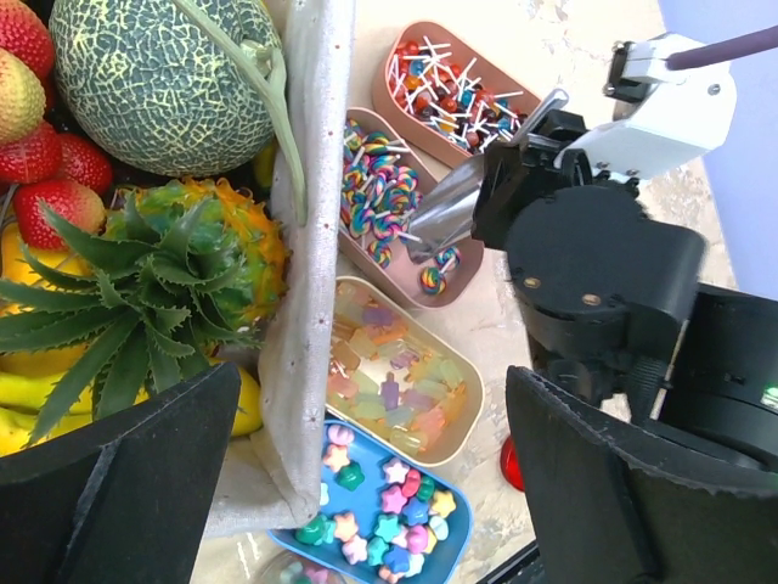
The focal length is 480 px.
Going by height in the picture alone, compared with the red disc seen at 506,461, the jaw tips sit higher.
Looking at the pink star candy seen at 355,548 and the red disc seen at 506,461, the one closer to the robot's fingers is the pink star candy.
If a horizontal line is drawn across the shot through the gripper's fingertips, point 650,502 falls below it.
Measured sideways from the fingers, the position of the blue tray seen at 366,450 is 0.018m left.
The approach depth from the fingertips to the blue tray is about 0.097m.
